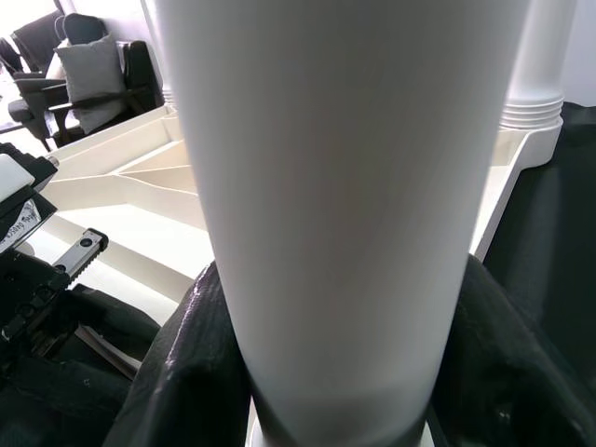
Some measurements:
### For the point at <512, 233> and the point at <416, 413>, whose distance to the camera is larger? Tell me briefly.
The point at <512, 233> sits farther back.

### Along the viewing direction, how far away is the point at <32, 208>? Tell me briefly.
6.2 inches.

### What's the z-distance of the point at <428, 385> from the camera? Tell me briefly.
Close to 2.4 inches.

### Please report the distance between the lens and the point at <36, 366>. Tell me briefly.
6.7 inches or so.

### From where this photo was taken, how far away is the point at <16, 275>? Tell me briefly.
7.1 inches or so.

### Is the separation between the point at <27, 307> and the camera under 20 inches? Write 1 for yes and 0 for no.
1

